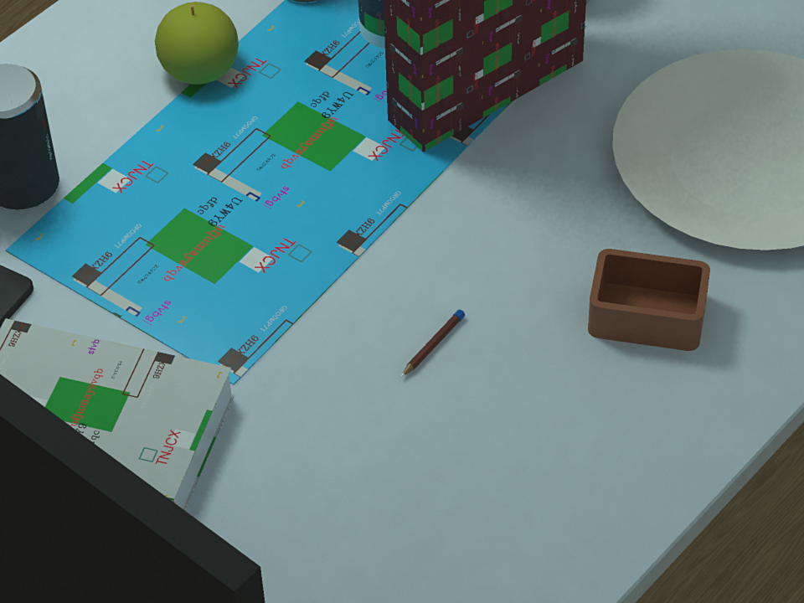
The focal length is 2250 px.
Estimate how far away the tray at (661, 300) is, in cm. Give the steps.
True size ≈ 9.4 cm
Edges: (590, 291), (705, 307)
Size in pixels = √((705 - 590)² + (307 - 291)²) = 116 px
Depth = focal length × true size / size in pixels = 2250 × 9.4 / 116 = 182.3 cm
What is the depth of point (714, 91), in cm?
205.1
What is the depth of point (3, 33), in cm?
313.5
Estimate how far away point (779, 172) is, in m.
1.99
